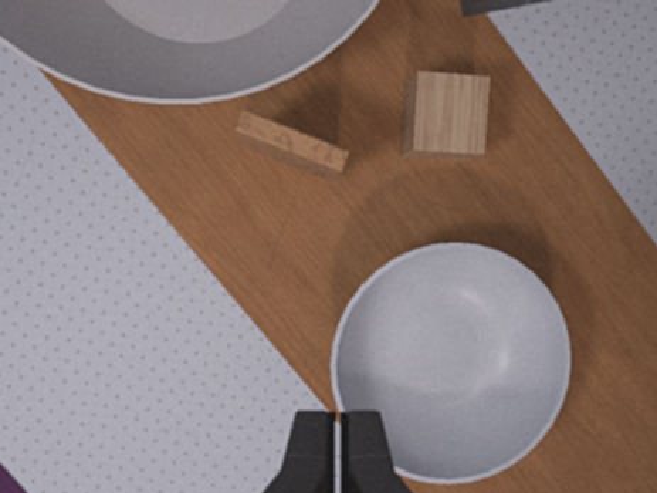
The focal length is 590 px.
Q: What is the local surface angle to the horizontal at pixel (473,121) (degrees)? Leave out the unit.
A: 0
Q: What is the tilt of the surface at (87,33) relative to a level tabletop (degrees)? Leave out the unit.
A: 56
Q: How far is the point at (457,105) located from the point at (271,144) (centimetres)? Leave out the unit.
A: 11.6
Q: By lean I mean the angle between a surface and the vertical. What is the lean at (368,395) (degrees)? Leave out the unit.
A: 47
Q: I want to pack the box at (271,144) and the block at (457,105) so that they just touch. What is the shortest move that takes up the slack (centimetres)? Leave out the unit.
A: 4.1
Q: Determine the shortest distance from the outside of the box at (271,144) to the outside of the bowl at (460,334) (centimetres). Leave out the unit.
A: 5.8
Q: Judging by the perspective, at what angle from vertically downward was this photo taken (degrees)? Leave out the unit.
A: 5
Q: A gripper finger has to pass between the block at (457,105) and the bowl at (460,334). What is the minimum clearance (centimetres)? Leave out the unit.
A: 5.2
